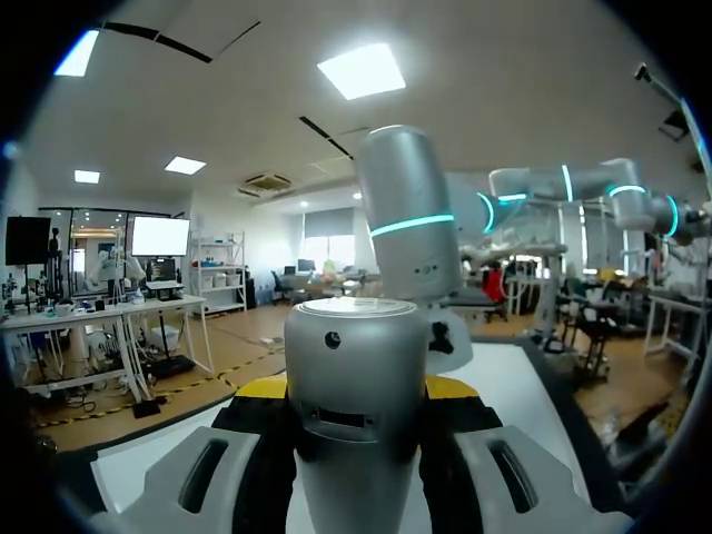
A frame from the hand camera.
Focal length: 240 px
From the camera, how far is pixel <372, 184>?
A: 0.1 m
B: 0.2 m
B
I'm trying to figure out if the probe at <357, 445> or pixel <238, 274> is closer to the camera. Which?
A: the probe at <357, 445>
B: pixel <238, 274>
A
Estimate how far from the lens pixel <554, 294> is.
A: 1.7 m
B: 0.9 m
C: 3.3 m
A
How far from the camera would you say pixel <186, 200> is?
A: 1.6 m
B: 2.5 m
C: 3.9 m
C
